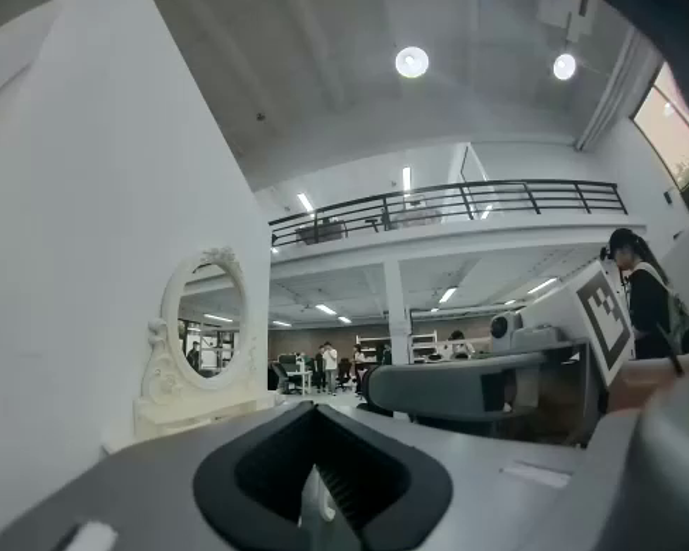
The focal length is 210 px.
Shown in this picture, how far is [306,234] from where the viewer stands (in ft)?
13.184

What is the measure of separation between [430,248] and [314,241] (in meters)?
1.970

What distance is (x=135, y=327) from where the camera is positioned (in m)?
0.520

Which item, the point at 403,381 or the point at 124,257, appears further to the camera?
the point at 124,257

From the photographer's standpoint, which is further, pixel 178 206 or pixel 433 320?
pixel 433 320

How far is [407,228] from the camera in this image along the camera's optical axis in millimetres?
3355

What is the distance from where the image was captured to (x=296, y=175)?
4578 mm

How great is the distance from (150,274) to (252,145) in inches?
181.50

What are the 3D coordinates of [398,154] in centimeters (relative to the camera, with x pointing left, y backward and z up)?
(-123.3, -452.3, 270.6)

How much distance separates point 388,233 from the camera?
11.175 feet

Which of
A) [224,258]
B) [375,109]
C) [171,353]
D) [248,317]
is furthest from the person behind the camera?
[375,109]

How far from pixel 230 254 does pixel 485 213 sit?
13.164 feet

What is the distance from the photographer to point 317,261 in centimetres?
359.2

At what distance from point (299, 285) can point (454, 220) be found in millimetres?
3176

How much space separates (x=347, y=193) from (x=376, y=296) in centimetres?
266.6

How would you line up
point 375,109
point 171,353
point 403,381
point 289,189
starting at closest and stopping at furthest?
point 403,381 < point 171,353 < point 375,109 < point 289,189

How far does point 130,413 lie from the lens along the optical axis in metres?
0.402

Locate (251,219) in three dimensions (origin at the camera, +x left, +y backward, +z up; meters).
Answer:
(0.647, -1.407, 0.415)

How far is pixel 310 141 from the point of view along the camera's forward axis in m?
4.095

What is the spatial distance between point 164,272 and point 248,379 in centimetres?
72.9

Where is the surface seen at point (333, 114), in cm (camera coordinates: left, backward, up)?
(12.9, -375.3, 317.2)

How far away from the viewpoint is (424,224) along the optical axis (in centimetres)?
360.1
